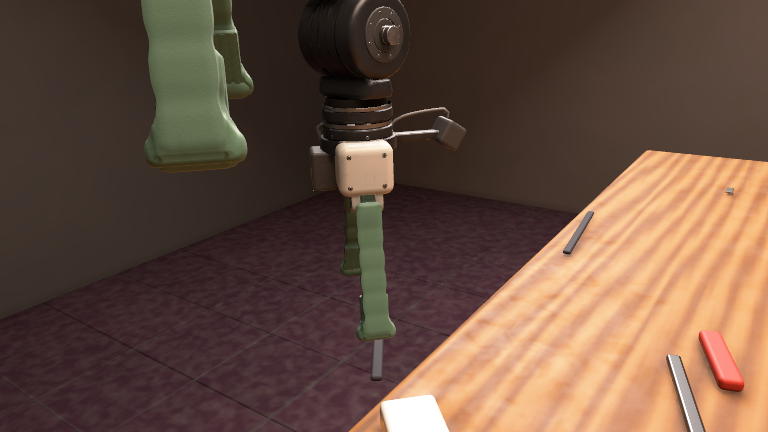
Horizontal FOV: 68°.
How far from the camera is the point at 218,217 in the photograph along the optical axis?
308.6 centimetres

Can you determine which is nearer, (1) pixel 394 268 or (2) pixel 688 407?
(2) pixel 688 407

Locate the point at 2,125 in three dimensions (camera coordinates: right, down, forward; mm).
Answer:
(-1449, -344, 2149)

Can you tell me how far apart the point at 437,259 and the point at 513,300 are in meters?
1.990

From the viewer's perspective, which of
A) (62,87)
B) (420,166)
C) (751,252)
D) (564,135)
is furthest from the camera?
(420,166)

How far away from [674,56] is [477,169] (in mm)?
1246

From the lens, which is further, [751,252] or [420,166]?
[420,166]

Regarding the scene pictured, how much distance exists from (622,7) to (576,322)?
264.1cm

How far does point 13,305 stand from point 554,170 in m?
2.744

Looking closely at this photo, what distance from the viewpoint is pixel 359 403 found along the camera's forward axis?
1.712m

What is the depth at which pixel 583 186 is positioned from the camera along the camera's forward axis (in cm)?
319.9

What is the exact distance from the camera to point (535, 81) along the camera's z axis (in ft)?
10.440

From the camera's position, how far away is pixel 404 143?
12.497 ft

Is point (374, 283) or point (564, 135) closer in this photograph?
point (374, 283)

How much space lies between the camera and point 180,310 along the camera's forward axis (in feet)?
7.515

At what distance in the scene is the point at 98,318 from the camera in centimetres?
224.6

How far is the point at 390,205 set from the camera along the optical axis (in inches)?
137.31

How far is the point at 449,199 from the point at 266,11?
5.059ft

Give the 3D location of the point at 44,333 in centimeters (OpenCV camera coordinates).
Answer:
(-128.9, 44.6, 214.7)

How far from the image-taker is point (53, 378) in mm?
1873

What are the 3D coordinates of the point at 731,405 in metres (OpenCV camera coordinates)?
(0.318, 0.173, 0.518)

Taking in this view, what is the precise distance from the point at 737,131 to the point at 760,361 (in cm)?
254.6

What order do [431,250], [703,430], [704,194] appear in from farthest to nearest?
[431,250], [704,194], [703,430]
